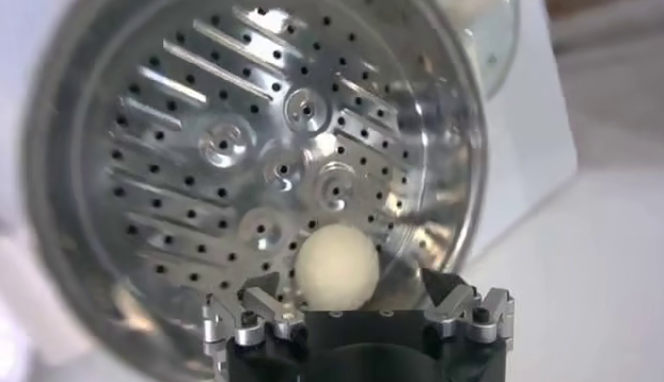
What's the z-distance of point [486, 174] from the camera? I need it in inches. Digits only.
11.3
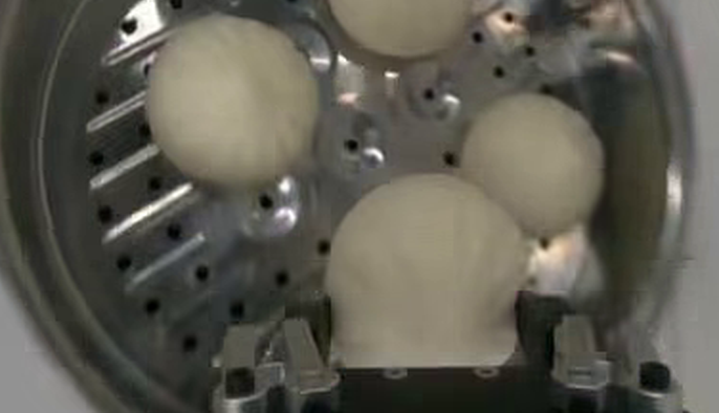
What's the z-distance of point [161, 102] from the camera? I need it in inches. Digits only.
10.4
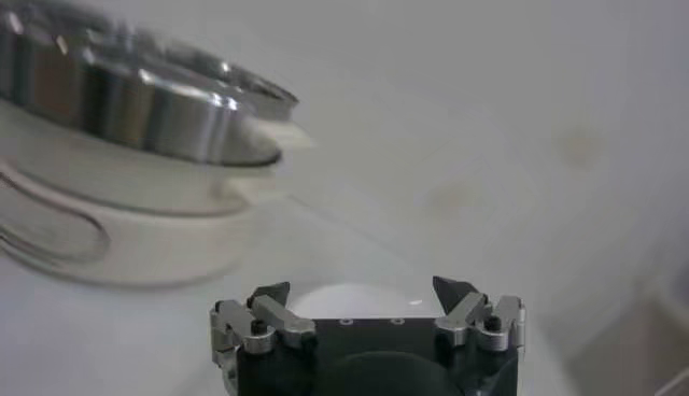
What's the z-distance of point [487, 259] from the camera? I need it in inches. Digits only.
24.9
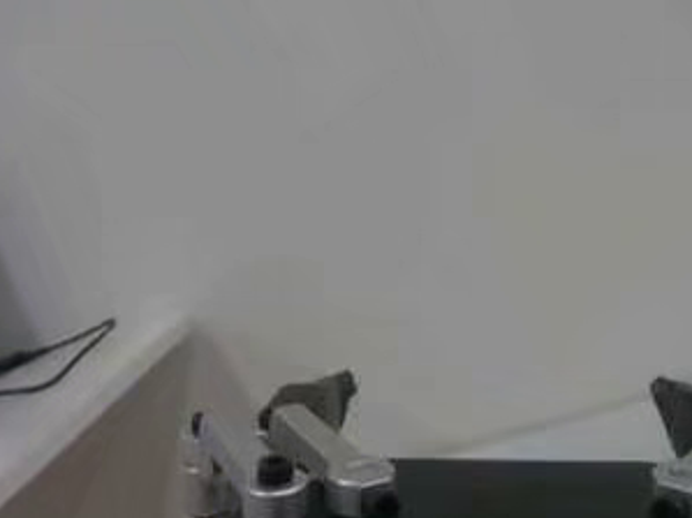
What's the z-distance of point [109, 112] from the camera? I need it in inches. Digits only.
28.2
